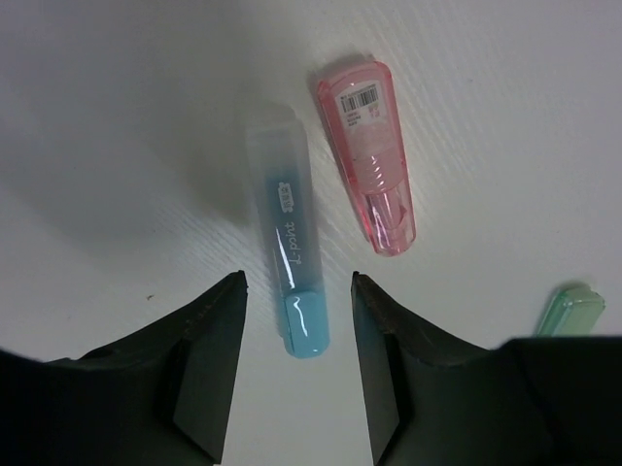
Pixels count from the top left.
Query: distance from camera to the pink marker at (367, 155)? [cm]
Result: 14.6 cm
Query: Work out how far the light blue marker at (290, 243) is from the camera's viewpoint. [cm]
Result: 16.2 cm
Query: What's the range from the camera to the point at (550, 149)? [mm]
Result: 172 mm
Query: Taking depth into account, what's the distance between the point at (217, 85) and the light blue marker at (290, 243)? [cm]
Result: 6.7 cm
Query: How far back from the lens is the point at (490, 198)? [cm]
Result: 17.9 cm
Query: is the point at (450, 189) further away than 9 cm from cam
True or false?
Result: true
